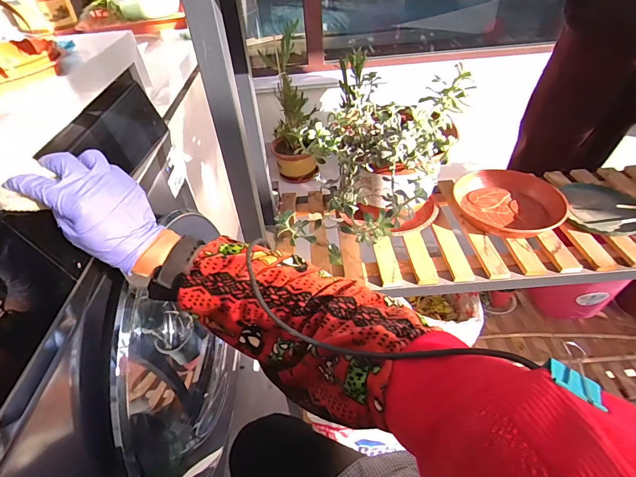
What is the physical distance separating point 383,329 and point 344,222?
31.7cm

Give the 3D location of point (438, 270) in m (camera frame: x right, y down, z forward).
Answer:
(0.185, 0.049, 0.541)

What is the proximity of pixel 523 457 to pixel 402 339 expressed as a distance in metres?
0.119

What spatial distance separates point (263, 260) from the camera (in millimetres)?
390

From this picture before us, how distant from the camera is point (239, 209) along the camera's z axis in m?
0.415

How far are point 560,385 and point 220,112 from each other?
13.32 inches

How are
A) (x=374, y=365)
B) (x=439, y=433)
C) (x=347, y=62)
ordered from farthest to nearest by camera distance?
1. (x=347, y=62)
2. (x=374, y=365)
3. (x=439, y=433)

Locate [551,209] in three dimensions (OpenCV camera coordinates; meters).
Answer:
(0.400, -0.051, 0.606)

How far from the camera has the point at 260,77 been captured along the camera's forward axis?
1.637m

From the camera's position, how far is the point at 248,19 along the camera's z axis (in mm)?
2350

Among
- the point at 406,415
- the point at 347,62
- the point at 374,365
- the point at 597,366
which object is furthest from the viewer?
the point at 347,62

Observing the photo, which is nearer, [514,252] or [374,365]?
[374,365]

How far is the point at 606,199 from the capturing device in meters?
0.631

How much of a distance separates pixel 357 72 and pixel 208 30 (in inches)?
58.11

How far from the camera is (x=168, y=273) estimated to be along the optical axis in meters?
0.378

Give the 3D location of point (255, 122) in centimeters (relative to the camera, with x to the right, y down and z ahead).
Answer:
(-8.2, -15.4, 46.8)

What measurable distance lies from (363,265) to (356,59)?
131.3 centimetres

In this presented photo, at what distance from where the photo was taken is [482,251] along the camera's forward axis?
0.556 m

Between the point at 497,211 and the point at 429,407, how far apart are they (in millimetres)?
476

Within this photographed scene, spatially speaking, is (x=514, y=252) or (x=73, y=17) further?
(x=73, y=17)

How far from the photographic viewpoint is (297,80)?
6.109 ft

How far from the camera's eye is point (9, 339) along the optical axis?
1.371 ft

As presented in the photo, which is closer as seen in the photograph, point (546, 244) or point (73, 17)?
point (546, 244)
